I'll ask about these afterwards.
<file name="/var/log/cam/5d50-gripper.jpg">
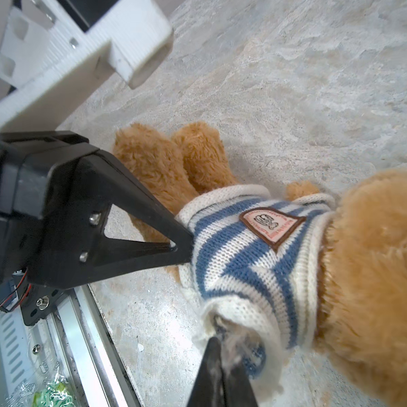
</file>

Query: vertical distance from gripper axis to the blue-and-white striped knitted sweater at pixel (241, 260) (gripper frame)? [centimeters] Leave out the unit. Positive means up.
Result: +1.2
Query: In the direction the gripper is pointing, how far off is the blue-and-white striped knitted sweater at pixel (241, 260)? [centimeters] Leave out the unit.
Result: 4.0
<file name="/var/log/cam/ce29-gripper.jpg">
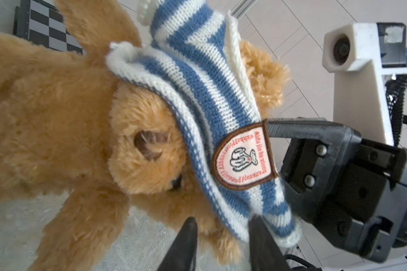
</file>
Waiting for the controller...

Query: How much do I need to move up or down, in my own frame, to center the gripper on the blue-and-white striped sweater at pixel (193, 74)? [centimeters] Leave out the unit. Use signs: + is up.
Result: +5.6
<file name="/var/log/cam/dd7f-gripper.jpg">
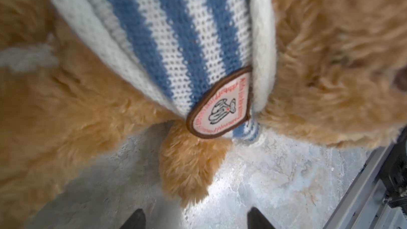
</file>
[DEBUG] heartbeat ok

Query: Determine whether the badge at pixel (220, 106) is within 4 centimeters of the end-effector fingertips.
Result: Nope
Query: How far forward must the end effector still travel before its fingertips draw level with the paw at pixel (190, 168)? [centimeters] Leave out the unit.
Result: 1.9
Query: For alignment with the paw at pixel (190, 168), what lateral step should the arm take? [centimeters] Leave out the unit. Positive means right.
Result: -0.2
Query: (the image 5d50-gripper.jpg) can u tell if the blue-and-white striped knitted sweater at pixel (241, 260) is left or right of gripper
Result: right
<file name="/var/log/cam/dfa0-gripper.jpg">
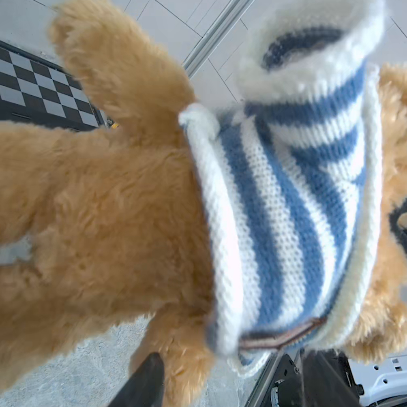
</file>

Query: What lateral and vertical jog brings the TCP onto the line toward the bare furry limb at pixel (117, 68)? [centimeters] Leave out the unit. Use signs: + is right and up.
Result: (-4.1, +8.7)
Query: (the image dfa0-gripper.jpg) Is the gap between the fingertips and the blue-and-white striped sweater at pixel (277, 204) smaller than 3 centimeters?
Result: Nope
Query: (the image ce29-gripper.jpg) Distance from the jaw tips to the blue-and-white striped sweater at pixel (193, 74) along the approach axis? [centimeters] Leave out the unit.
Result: 3.9
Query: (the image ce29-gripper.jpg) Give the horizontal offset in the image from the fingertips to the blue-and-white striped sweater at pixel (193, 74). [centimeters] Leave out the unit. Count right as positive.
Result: -1.4
